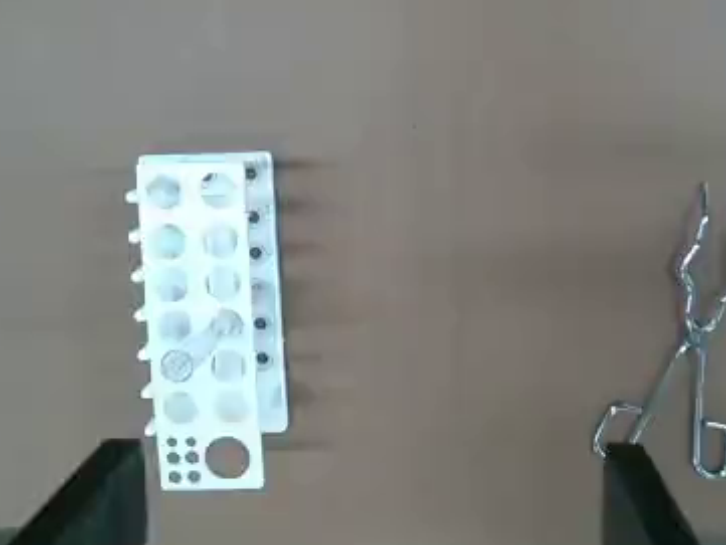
In this picture, how far from the camera is the surface at column 344, row 165 (mm)? Number only.
589
What's the depth of the surface at column 546, row 286 in this frame (mm)? Number only.
597
How far from the camera would you say the surface at column 266, row 204 is (mm)? Number only.
591
I want to know how far the surface at column 622, row 381 is from the camera. (Unit: mm) Number only.
609
What's the camera's distance to the surface at column 270, row 451 (mm)? Number only.
646
